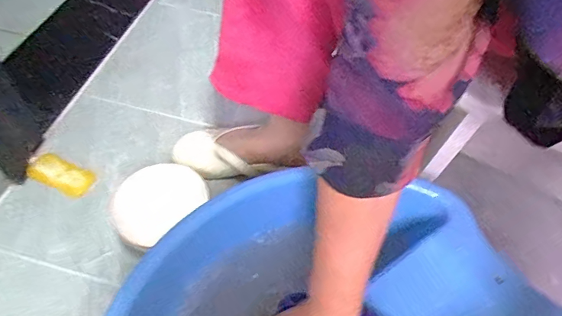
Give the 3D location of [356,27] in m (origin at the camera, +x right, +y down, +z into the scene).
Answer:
(0.047, -0.082, 0.268)

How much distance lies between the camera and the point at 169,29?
32.03 inches

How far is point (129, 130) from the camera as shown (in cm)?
72.6

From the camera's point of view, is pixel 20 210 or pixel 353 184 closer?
pixel 353 184

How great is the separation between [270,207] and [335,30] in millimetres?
216

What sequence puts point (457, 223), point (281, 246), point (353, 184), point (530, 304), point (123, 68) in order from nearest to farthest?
point (353, 184) < point (530, 304) < point (457, 223) < point (281, 246) < point (123, 68)

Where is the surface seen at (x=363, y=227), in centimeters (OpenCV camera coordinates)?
(6.9, 5.8, 36.0)

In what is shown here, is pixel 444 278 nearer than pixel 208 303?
Yes

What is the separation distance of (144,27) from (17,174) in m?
0.342

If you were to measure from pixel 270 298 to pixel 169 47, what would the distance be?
0.553 metres

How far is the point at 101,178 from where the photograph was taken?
0.677 m

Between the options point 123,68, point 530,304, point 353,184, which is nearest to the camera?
point 353,184

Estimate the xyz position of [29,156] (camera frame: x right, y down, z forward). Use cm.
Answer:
(-40.4, -0.3, 68.5)

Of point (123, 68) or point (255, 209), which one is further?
point (123, 68)

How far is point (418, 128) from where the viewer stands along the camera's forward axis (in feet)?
0.944

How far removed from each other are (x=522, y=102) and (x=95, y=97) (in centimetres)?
68.3

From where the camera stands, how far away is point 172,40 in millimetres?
842

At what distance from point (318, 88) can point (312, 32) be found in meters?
0.084

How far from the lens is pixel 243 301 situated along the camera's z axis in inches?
20.03

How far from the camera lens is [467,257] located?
1.469 ft

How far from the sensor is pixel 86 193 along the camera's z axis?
0.646 m

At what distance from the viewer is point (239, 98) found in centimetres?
55.0

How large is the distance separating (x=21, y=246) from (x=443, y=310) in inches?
22.10
